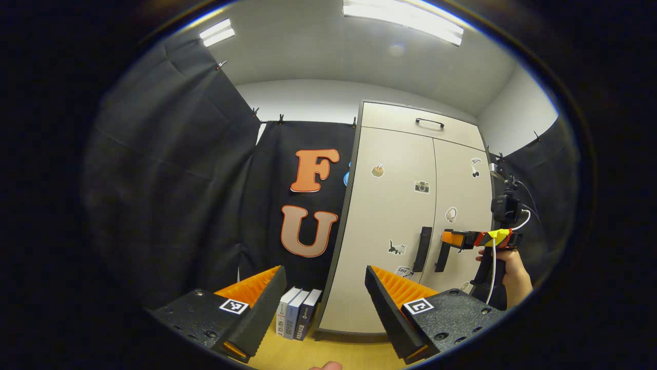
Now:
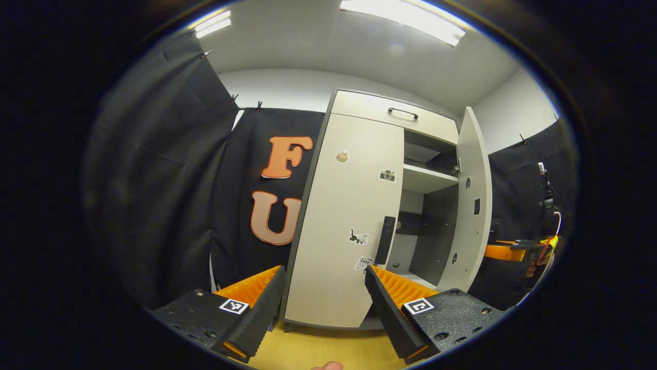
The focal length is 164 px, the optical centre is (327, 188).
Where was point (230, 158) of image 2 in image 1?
[257, 172]
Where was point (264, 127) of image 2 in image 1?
[288, 140]
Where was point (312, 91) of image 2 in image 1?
[331, 102]
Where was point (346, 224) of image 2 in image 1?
[385, 236]
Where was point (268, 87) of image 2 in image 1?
[287, 99]
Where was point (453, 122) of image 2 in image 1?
[477, 128]
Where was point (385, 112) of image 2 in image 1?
[413, 122]
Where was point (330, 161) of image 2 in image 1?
[366, 175]
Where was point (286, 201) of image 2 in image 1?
[317, 215]
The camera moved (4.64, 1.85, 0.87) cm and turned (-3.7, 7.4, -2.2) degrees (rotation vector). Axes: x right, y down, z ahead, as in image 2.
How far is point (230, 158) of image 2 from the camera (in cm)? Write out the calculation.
In image 1: (257, 172)
Lens distortion: too large to triangulate
Estimated depth ~ 83.6 cm
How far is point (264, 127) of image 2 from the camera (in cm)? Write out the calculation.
In image 1: (288, 140)
Lens distortion: too large to triangulate
Estimated depth ~ 96.8 cm
